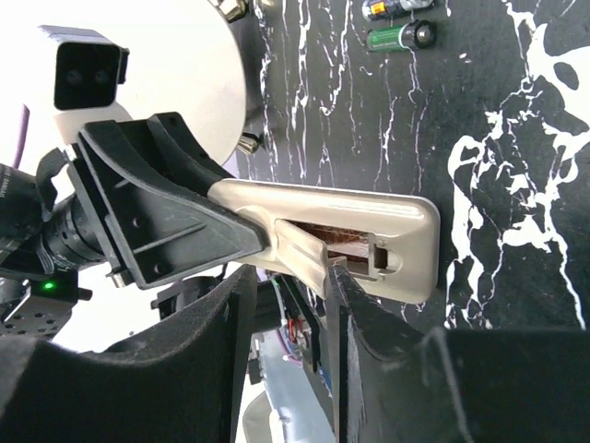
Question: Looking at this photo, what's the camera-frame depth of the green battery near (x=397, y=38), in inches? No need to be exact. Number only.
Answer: 6

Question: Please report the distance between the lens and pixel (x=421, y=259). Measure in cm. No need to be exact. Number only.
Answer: 17

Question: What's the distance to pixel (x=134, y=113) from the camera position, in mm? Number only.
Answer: 418

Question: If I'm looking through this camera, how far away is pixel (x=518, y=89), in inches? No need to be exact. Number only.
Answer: 5

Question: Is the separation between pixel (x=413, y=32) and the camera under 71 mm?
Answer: no

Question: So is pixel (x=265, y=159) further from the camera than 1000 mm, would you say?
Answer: no

